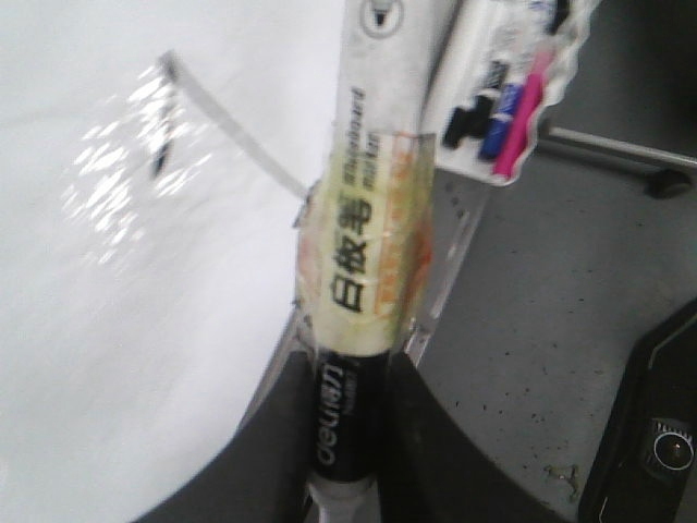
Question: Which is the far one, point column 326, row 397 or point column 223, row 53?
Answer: point column 223, row 53

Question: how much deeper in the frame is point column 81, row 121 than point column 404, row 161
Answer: 12.0 cm

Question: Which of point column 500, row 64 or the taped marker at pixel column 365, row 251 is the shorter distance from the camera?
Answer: the taped marker at pixel column 365, row 251

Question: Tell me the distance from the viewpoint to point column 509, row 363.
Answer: 99.4 cm

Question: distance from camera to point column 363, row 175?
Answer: 8.8 cm

